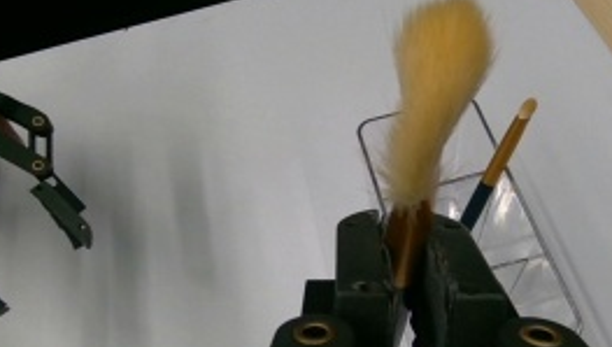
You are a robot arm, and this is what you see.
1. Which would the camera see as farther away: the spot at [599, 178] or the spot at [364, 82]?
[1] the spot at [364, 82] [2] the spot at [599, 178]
1
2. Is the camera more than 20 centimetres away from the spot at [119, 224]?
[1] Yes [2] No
1
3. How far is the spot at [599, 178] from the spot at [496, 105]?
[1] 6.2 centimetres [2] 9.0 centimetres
2
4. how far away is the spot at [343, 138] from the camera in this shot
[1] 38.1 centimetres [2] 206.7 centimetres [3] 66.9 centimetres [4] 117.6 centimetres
1
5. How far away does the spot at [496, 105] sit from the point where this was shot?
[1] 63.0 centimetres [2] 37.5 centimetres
2
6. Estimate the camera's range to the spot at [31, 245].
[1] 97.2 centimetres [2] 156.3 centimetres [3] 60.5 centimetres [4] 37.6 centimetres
4
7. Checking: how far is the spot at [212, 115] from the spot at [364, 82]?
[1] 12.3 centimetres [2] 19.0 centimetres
1
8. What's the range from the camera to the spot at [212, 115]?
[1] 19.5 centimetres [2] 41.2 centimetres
2
